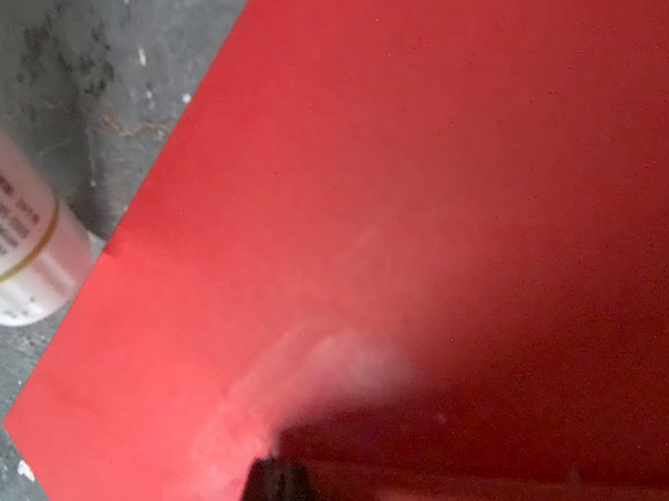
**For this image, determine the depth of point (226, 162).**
Maybe 8.1 centimeters.

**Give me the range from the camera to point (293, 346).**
Approximately 8.8 centimeters.

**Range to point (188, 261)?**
Looks like 9.4 centimeters.

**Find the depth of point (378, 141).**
Approximately 6.7 centimeters.

